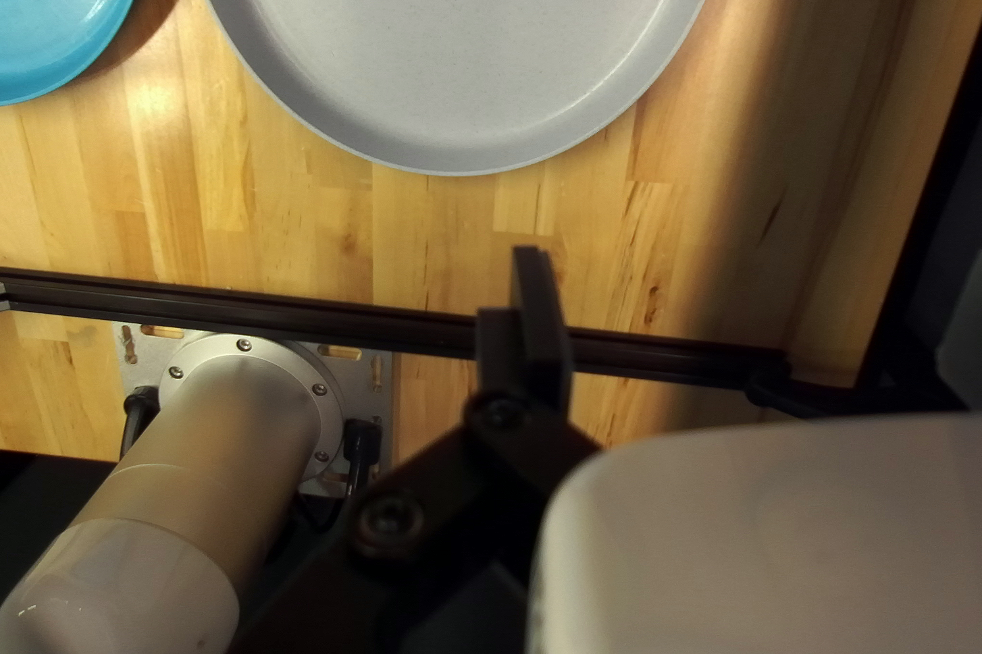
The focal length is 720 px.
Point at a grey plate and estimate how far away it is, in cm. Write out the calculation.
Pixel: (458, 42)
Endpoints: (237, 50), (675, 50)
Size in the image = 675 - 237 = 438 px
True size ~ 21.5 cm
Depth = focal length * true size / size in the image = 720 * 21.5 / 438 = 35.3 cm
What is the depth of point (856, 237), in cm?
39.4
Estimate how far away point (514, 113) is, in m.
0.378
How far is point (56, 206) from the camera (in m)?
0.442
